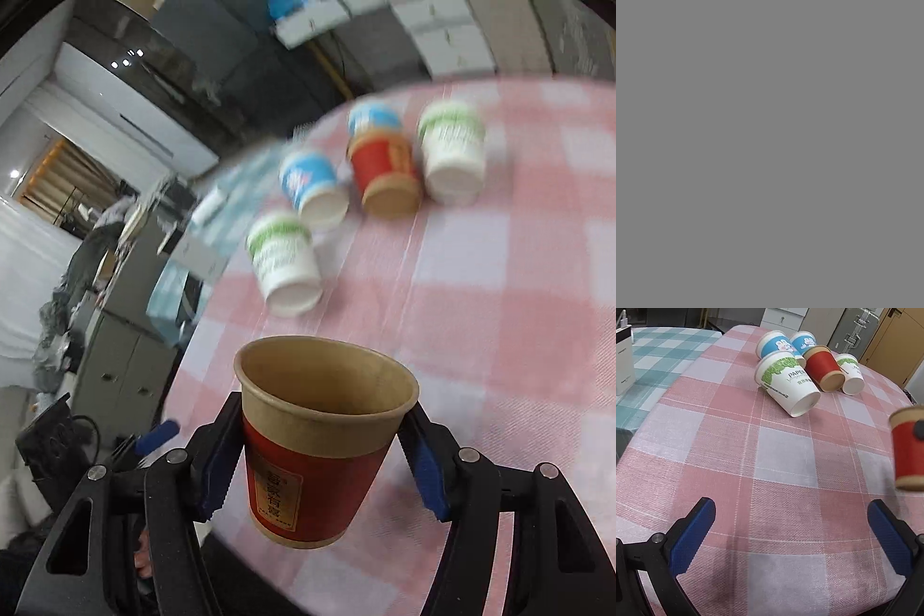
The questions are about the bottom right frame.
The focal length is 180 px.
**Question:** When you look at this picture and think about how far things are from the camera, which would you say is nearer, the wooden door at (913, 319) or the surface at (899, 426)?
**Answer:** surface at (899, 426)

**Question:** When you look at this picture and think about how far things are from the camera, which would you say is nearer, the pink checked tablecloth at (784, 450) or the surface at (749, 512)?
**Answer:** surface at (749, 512)

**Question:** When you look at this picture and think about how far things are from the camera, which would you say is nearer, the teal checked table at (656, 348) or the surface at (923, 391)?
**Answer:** teal checked table at (656, 348)

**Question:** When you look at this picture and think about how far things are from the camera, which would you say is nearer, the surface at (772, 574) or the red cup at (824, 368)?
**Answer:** surface at (772, 574)

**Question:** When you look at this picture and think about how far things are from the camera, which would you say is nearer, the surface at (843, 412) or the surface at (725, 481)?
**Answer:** surface at (725, 481)

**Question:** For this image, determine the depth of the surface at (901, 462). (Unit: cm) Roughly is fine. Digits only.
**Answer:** 15

